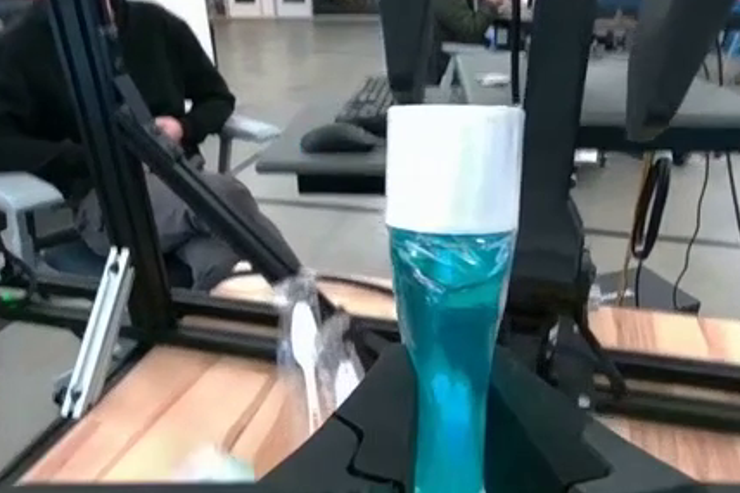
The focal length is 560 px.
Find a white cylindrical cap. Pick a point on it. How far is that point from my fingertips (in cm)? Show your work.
Where the fingertips would meet: pixel (447, 368), depth: about 10.9 cm
White cylindrical cap: pixel (455, 142), depth: about 8.3 cm
Forward = object depth - fingertip depth = 8.3 - 10.9 = -2.6 cm
Right of the fingertips: about -0.1 cm
Down from the fingertips: about -3.8 cm
Straight-line distance = sqrt(forward^2 + right^2 + down^2) = sqrt((-2.6)^2 + (-0.1)^2 + (-3.8)^2) = 4.6 cm
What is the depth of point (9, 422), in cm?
156.7
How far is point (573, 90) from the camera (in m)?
0.369
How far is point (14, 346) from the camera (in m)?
1.880
